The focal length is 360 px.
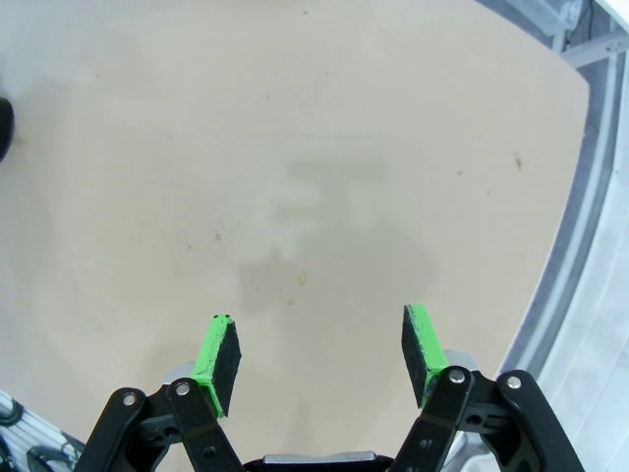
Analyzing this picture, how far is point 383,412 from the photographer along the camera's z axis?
13.01 inches

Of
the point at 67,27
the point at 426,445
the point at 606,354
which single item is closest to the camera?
the point at 426,445

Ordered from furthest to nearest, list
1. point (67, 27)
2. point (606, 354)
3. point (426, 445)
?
point (606, 354) → point (67, 27) → point (426, 445)

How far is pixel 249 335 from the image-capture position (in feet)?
1.00

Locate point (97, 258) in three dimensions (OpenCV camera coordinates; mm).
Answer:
(-199, 14, 284)

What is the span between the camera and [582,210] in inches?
41.57

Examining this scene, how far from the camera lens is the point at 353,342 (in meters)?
0.31

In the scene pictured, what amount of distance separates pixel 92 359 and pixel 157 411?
0.27 meters

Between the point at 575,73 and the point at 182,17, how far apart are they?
413 mm

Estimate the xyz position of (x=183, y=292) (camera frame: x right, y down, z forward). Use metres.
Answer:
(-0.115, 0.043, 0.295)

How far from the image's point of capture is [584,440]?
752 mm

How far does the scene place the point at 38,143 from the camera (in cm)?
26.2

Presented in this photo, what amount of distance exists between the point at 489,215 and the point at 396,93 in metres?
0.14

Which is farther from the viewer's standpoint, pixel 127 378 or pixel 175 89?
pixel 127 378

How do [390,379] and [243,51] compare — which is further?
[390,379]

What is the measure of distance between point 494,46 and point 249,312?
0.35 metres

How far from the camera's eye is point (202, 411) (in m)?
0.09

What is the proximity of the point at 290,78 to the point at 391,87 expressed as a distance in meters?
0.09

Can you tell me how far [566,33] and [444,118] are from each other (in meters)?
1.42

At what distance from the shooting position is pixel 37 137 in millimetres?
261

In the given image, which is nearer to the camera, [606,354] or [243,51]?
[243,51]

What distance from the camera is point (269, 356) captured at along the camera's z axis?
310 mm

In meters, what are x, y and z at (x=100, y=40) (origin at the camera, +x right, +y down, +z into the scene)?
(-0.203, -0.191, 0.254)
